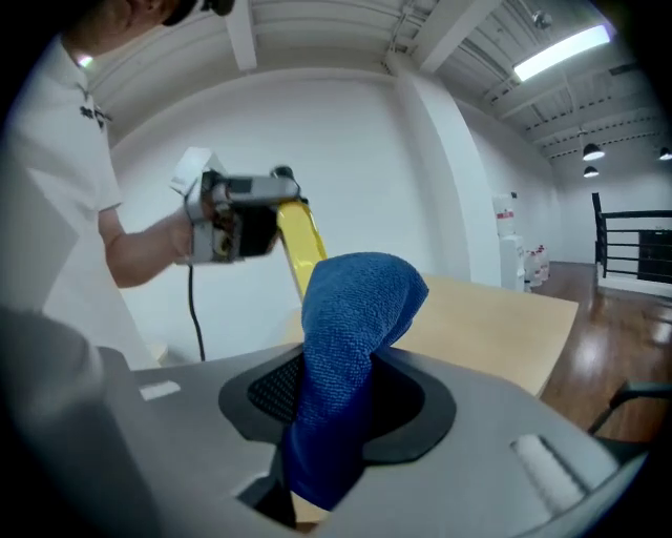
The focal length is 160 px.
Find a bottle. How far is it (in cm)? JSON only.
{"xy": [298, 241], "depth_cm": 16.8}
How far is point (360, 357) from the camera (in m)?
0.082
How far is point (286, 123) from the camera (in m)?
0.883
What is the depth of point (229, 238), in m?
0.184
